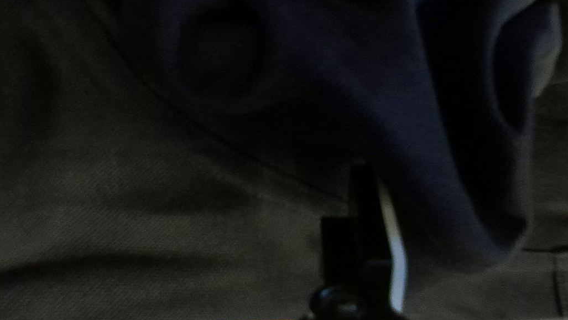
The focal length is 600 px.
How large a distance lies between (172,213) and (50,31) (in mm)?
48

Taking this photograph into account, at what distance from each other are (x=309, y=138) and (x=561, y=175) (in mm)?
95

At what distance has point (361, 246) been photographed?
11.1 centimetres

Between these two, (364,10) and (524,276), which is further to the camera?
(524,276)

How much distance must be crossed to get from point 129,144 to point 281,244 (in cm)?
4.7

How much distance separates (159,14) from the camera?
124 millimetres

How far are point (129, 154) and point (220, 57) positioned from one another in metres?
0.030

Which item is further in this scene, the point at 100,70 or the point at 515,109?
the point at 515,109

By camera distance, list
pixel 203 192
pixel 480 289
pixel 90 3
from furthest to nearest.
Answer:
pixel 480 289 > pixel 203 192 > pixel 90 3

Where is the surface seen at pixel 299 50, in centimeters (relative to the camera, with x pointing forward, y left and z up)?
(12.9, -0.3, 2.3)

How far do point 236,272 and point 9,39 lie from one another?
75mm

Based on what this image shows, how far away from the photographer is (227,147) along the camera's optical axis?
14.4 centimetres

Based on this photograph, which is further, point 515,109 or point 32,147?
point 515,109

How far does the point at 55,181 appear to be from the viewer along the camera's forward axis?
0.130 meters

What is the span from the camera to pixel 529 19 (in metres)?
0.156

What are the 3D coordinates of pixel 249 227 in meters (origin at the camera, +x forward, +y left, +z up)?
(0.151, 0.009, -0.017)

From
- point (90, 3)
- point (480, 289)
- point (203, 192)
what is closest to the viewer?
point (90, 3)

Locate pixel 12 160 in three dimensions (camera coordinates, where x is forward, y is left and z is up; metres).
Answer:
(0.125, 0.056, 0.000)

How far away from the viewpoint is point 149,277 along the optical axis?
0.145 meters

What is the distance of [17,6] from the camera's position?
11.8cm

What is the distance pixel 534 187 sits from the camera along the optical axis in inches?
7.60

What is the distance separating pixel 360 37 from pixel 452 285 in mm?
104

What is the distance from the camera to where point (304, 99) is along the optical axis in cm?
14.1
